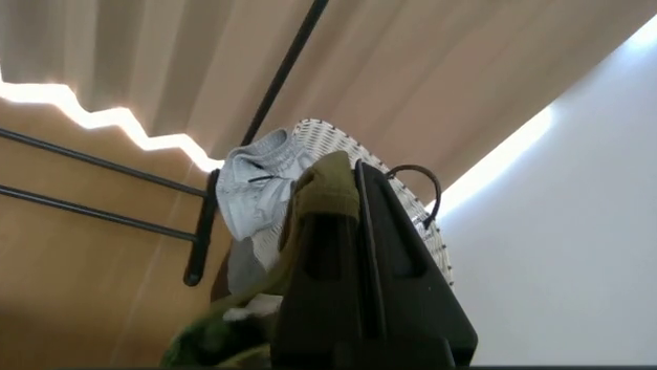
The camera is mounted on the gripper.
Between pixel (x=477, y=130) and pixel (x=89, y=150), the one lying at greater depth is pixel (x=477, y=130).
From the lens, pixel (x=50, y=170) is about 31.7 inches away.
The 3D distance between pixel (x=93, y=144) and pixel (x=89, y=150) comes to 1.0 inches.
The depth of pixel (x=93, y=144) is 35.7 inches.
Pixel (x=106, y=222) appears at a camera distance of 31.7 inches.
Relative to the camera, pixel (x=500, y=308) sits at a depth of 36.4 inches.
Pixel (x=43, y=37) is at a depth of 32.4 inches.
